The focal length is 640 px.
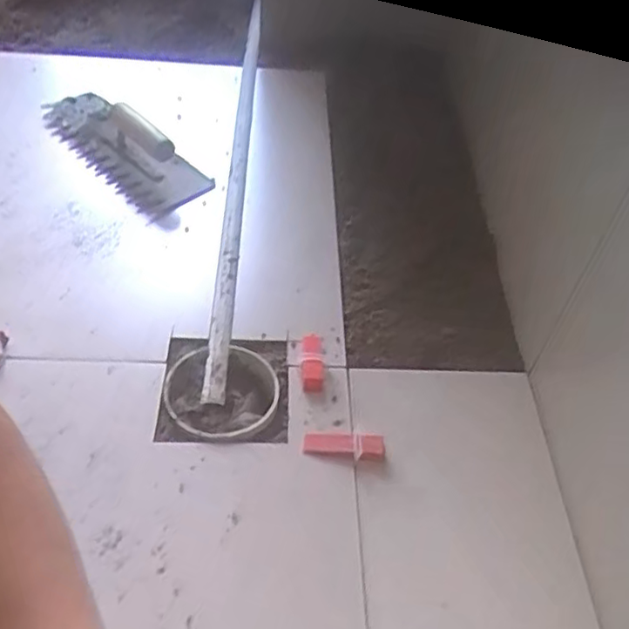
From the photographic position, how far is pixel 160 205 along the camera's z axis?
2.529ft

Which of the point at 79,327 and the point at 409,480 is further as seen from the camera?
the point at 79,327

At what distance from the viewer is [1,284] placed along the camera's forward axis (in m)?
0.68

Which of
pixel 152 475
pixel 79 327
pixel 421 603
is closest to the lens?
pixel 421 603

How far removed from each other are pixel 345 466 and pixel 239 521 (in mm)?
105

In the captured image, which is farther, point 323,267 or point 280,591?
point 323,267

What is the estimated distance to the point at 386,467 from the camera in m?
0.58

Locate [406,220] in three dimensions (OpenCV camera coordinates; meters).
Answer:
(0.134, -0.137, 0.941)

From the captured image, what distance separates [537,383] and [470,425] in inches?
3.27

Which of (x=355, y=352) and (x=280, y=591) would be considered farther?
(x=355, y=352)

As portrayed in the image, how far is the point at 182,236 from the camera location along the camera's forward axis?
0.77 metres

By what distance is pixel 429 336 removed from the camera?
701mm

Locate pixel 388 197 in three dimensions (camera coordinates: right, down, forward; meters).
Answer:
(0.101, -0.159, 0.875)

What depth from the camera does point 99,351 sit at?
642 millimetres

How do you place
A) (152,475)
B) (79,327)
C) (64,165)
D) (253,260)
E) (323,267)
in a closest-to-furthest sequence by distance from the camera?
(152,475)
(79,327)
(64,165)
(323,267)
(253,260)

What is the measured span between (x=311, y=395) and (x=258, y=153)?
2.163 feet

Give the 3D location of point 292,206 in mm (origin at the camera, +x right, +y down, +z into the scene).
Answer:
(-38, -184, 1105)

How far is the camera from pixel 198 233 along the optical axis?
76.0 cm

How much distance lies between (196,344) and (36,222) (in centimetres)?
26.3

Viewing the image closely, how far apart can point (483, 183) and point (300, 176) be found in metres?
0.32

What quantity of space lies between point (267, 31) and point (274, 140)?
19.0cm

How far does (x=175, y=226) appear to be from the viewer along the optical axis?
786mm

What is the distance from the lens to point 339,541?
0.53 meters
